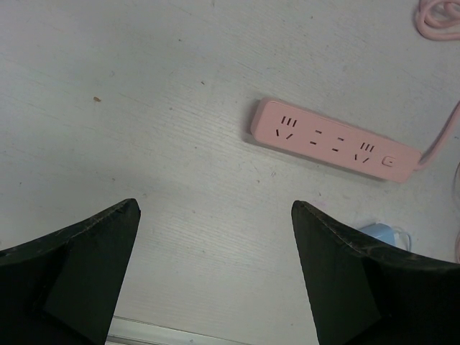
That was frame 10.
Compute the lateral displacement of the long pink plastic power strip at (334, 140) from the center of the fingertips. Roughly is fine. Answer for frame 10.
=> 12 cm to the right
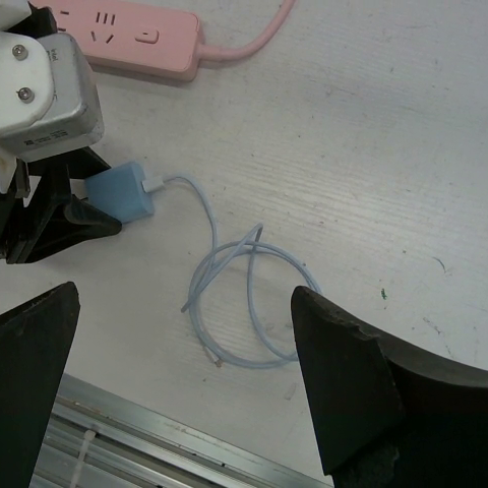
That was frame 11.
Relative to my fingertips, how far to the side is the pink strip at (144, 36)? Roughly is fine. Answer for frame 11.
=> 4 cm to the left
